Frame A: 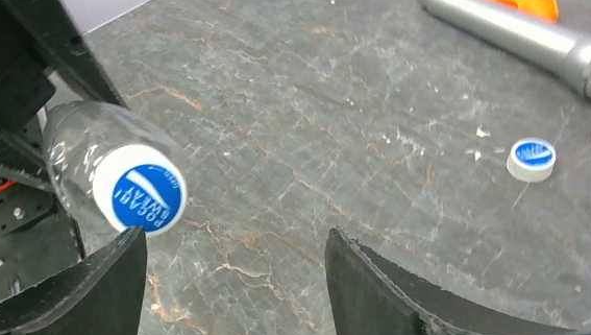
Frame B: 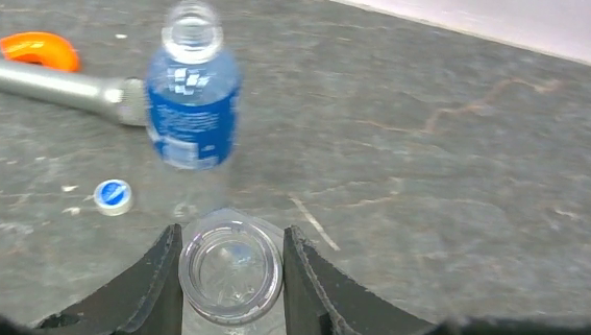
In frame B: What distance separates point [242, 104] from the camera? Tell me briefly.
Around 48 cm.
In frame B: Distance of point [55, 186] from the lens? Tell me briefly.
About 40 cm from the camera.
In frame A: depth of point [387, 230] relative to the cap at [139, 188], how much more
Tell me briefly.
21 cm behind.
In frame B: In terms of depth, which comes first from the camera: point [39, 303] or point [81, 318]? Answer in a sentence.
Point [81, 318] is closer.
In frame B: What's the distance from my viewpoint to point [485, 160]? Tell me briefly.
49 cm or so.
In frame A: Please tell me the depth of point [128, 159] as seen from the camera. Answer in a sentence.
I'd estimate 15 cm.
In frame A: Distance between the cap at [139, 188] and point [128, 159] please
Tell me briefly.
1 cm or so.
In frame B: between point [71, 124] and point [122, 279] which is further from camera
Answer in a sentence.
Point [71, 124] is the more distant one.
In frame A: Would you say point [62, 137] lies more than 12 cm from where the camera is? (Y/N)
Y
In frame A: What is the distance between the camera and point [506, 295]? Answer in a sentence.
Its depth is about 31 cm.
